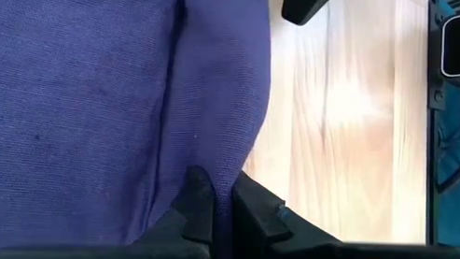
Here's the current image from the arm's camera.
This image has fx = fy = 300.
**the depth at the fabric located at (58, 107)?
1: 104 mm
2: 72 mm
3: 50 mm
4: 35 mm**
1: 104 mm

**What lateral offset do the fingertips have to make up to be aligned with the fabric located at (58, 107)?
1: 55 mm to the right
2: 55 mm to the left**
2: 55 mm to the left

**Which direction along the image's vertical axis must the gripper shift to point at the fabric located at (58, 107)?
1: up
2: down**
1: up

